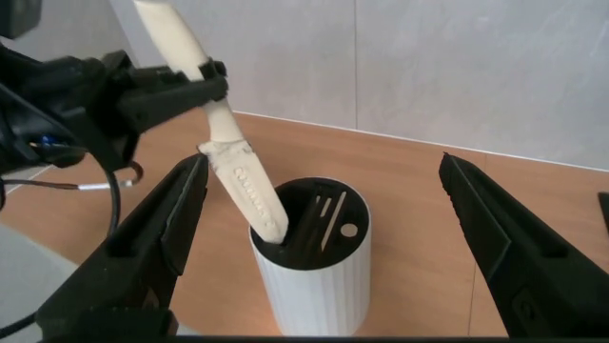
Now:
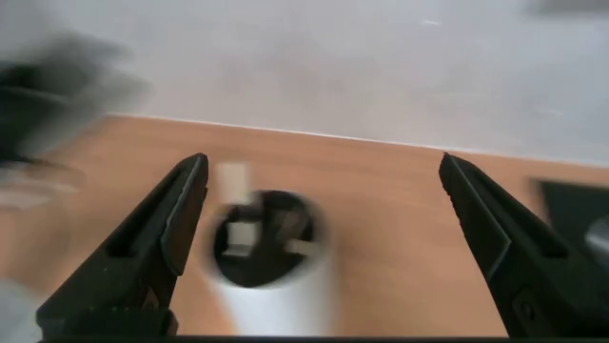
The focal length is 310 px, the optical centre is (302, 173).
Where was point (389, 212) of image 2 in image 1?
[430, 215]
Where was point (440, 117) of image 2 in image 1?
[492, 119]
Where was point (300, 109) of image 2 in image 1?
[343, 101]
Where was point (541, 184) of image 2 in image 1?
[603, 199]
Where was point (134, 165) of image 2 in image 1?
[174, 146]
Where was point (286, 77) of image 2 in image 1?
[332, 68]
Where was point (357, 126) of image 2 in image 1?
[401, 122]
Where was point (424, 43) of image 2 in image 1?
[486, 39]
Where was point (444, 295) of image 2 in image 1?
[487, 306]
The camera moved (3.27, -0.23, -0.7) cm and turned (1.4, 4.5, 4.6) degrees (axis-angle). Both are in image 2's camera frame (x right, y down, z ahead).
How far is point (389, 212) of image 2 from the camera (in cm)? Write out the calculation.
In image 1: (430, 215)
Lens distortion: small
Without the rotation = (430, 215) rotated by (-1.4, -4.5, -4.6) degrees = (406, 212)
Shift in x = 406 − 389 = 17 px
Pixels from centre = 406 − 302 = 104 px
Depth = (focal length × move right − pixels from centre × move ahead) ÷ shift = (310 × 3.27 − 104 × (-0.7)) ÷ 17 = (1013.7 − (-72.8)) ÷ 17 = 1086.5 ÷ 17 = 63.9 cm
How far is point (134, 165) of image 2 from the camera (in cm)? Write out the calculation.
In image 1: (174, 146)
Lens distortion: small
Without the rotation = (174, 146) rotated by (-1.4, -4.5, -4.6) degrees = (143, 164)
Shift in x = 143 − 134 = 9 px, too small to triangulate
Depth ≈ 94.0 cm
